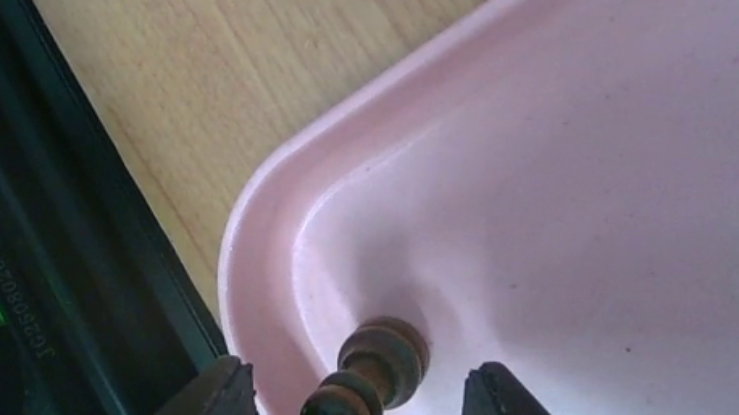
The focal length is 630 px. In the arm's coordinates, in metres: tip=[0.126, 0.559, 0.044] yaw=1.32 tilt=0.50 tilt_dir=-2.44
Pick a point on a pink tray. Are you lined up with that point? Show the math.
Pink tray: at (605, 188)
Where the gripper would land: (364, 394)
Offset right in the picture ≈ 0.031 m
Offset up in the picture ≈ 0.032 m
Picture right, in the arm's axes = (cos(yaw), sin(yaw)) = (cos(1.32), sin(1.32)) = (0.248, 0.969)
Picture up, in the arm's axes = (-sin(yaw), cos(yaw)) = (-0.969, 0.248)
Move = offset right × picture right + offset up × picture up = 0.031 × (0.248, 0.969) + 0.032 × (-0.969, 0.248) = (-0.023, 0.038) m
New position = tip + move = (0.126, 0.559) + (-0.023, 0.038) = (0.103, 0.597) m
Length of the move = √((-0.023)² + 0.038²) = 0.044 m
Lined up (within 0.02 m)? 0.044 ≥ 0.02, so no
